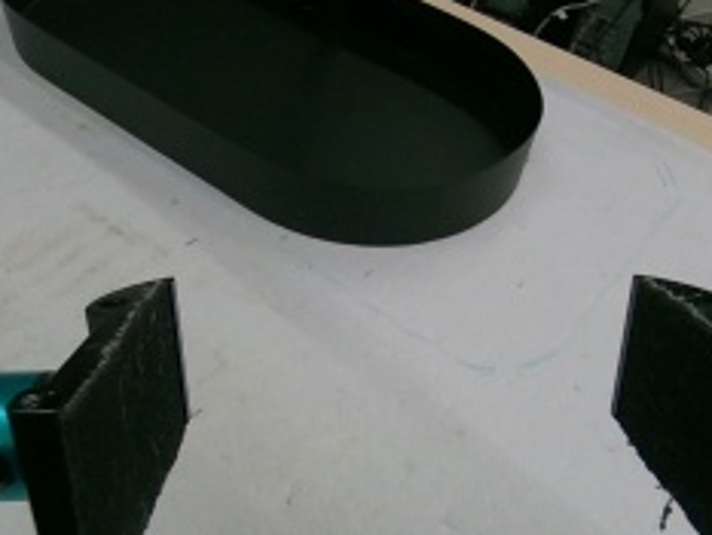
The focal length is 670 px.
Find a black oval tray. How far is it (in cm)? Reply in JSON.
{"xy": [337, 102], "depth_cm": 33.1}
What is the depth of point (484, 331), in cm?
24.5
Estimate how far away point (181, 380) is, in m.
0.118
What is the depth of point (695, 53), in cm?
171.8
